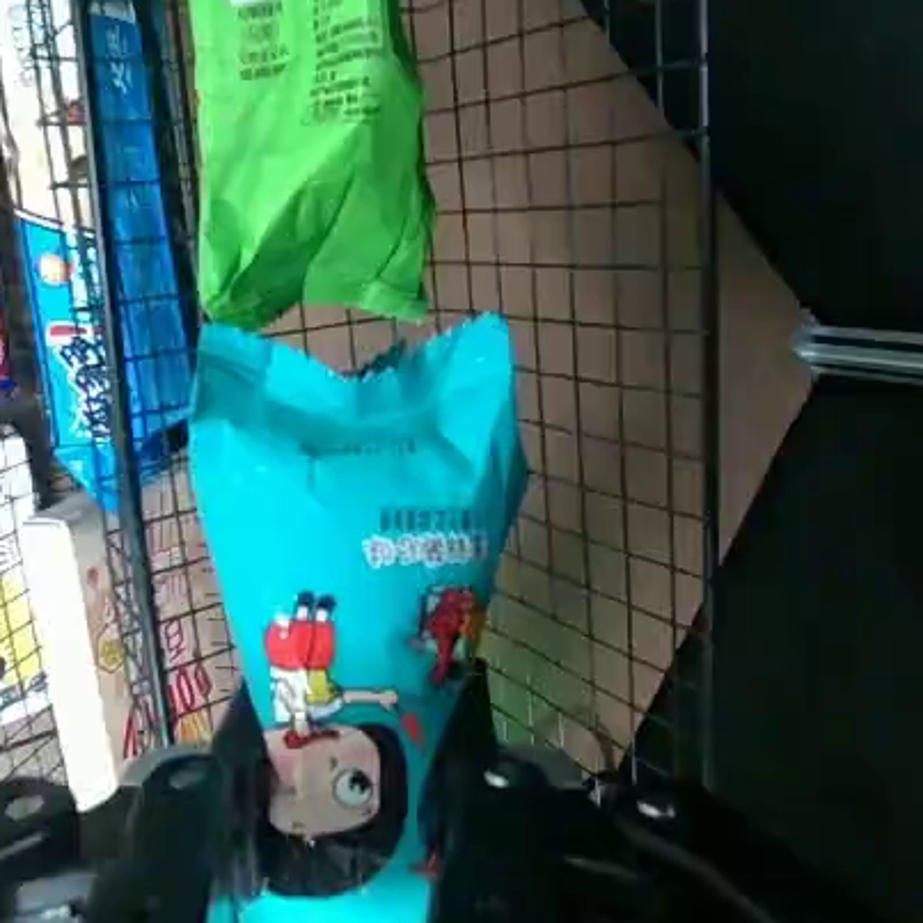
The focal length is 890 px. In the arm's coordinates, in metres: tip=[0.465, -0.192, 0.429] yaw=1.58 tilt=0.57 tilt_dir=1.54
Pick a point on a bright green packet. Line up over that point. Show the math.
Bright green packet: at (308, 62)
Spot straight below the gripper: (90, 462)
Gap right in the picture ~ 0.009 m
Gap up in the picture ~ 0.115 m
Picture right, in the arm's axes = (cos(yaw), sin(yaw)) = (cos(1.58), sin(1.58)) = (-0.009, 1.000)
Picture up, in the arm's axes = (-sin(yaw), cos(yaw)) = (-1.000, -0.009)
Move = gap right * picture right + gap up * picture up = 0.009 * (-0.009, 1.000) + 0.115 * (-1.000, -0.009) = (-0.115, 0.008) m
Goal = tip + move = (0.465, -0.192) + (-0.115, 0.008) = (0.350, -0.184) m
Length of the move = sqrt((-0.115)**2 + 0.008**2) = 0.115 m
Lined up already (within 0.02 m)? 0.115 >= 0.02, so no
